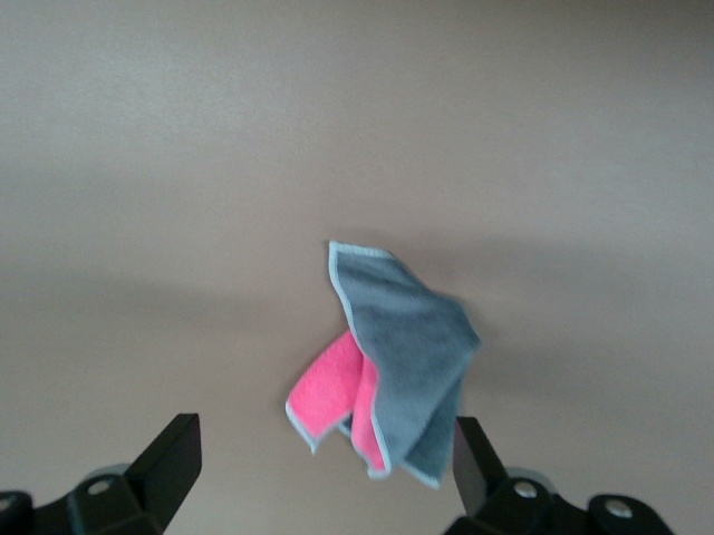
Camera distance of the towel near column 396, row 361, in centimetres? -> 31.2 centimetres
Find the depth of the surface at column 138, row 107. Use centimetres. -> 30.5 centimetres
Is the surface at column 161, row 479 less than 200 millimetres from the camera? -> Yes
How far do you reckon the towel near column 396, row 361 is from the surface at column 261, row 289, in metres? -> 0.117 metres
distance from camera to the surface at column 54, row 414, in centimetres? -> 35.8 centimetres
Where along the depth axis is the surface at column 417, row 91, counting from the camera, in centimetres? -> 30.3 centimetres
